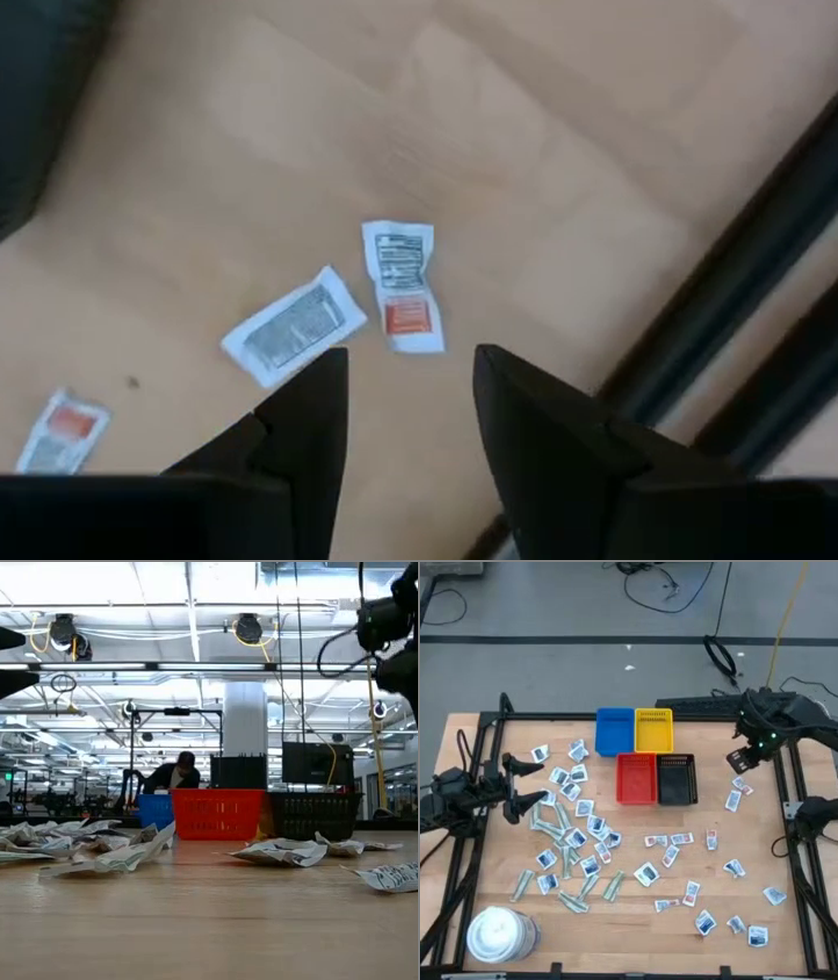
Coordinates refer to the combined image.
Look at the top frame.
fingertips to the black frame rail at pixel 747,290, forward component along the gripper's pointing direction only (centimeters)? 10 cm.
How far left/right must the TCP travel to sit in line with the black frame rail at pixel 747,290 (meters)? About 0.15 m right.
